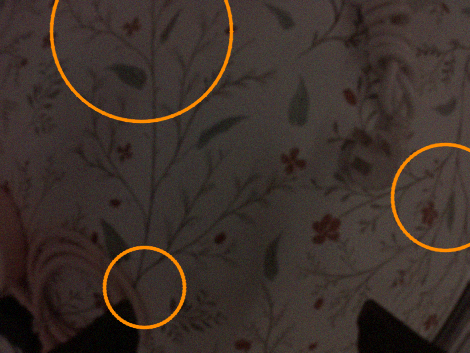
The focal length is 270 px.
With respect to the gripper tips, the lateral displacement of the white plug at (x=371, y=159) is 6.7 centimetres to the right.
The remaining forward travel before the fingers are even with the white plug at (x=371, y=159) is 6.2 centimetres.
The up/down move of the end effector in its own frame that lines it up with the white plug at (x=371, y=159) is 4.3 centimetres up.
